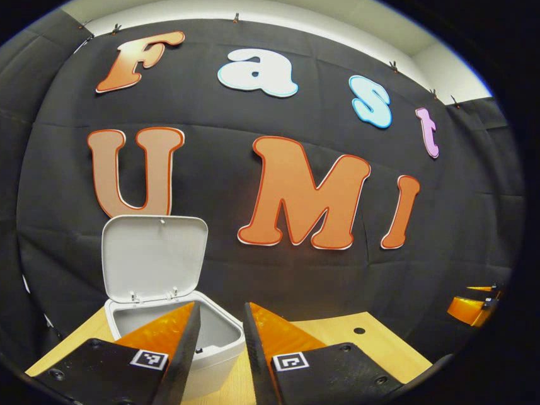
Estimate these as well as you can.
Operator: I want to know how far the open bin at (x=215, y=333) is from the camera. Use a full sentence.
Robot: The open bin at (x=215, y=333) lies at roughly 0.382 metres from the camera.
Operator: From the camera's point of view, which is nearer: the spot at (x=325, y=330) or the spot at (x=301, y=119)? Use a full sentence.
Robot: Between the spot at (x=325, y=330) and the spot at (x=301, y=119), the one more in the foreground is the spot at (x=301, y=119).
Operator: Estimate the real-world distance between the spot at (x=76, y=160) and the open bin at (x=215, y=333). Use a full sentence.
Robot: Going straight from the spot at (x=76, y=160) to the open bin at (x=215, y=333) covers 0.734 metres.
